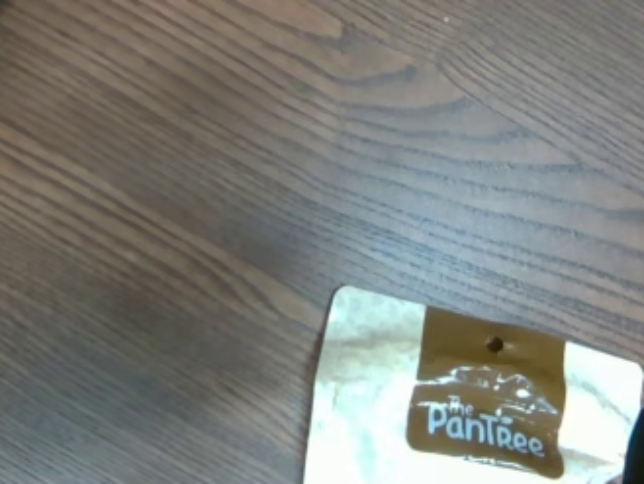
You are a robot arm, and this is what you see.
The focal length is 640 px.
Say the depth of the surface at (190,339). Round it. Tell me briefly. The camera is 30 cm from the surface at (190,339).
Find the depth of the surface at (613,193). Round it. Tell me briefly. It's roughly 32 cm from the lens.
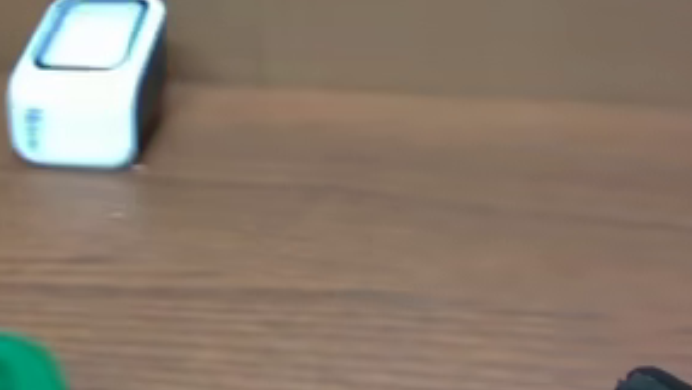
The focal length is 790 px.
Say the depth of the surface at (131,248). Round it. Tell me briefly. The camera is 44 cm from the surface at (131,248).
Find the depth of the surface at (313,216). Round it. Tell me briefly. It's roughly 47 cm from the lens.
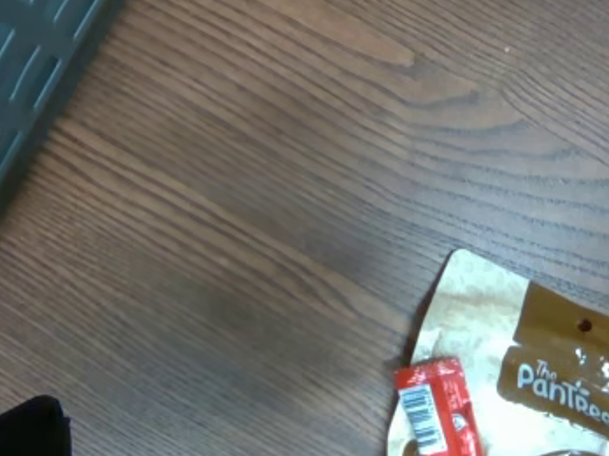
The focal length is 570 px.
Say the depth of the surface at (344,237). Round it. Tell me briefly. The camera is 30 cm from the surface at (344,237).
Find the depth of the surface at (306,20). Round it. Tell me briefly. It's roughly 30 cm from the lens.
